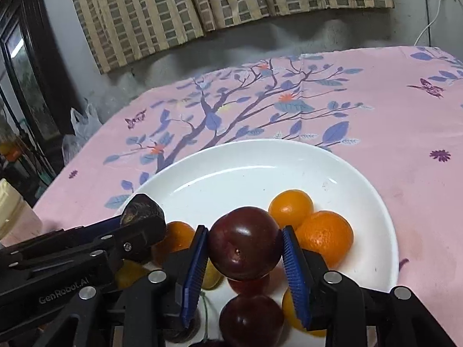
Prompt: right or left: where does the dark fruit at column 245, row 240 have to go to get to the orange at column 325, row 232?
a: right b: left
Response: a

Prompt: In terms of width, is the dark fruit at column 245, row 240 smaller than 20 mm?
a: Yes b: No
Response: b

